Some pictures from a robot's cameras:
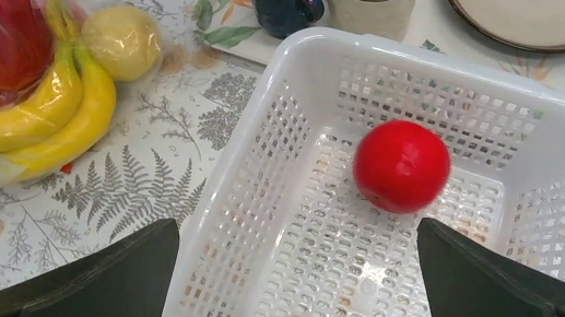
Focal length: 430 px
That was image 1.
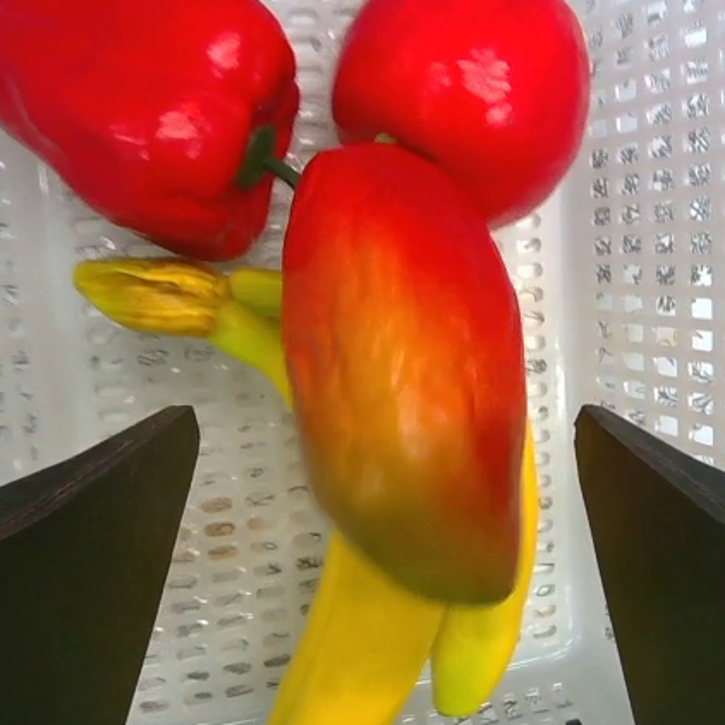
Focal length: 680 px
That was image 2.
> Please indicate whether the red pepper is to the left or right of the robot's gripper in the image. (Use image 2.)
left
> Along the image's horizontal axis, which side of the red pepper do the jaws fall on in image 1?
right
